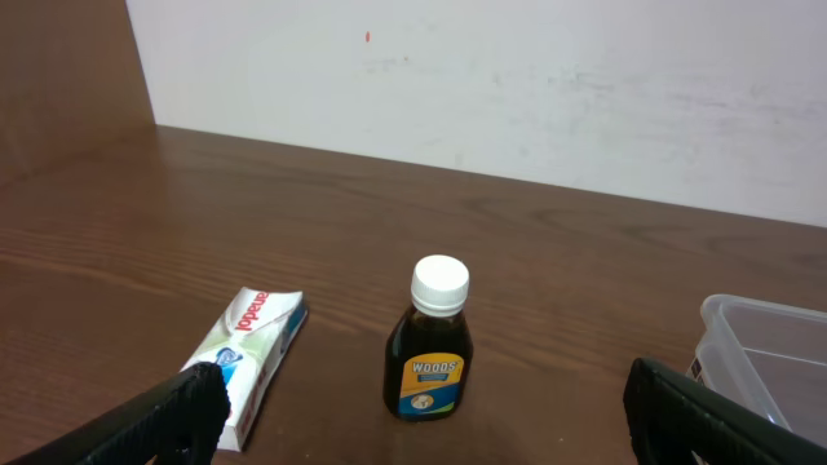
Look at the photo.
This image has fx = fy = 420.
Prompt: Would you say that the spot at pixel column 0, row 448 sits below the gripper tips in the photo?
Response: Yes.

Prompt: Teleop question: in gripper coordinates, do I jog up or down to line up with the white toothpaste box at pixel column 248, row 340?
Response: Down.

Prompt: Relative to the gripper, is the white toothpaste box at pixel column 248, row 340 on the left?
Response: Yes

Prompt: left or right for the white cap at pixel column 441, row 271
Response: Right.

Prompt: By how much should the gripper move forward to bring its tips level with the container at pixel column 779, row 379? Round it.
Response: Approx. 12cm.

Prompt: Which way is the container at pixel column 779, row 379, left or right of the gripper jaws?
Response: Right.

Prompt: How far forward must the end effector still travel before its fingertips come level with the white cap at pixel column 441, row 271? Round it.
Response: About 12cm.

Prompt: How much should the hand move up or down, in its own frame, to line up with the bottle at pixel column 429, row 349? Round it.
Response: 9cm down.

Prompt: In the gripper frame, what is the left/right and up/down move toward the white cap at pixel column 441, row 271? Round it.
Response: 1cm right / 4cm down.

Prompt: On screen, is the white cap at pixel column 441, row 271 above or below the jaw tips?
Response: Above.

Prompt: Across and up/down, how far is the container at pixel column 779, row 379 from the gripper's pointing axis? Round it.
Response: 23cm right / 12cm down.

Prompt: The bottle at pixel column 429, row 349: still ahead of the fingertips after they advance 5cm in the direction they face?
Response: Yes

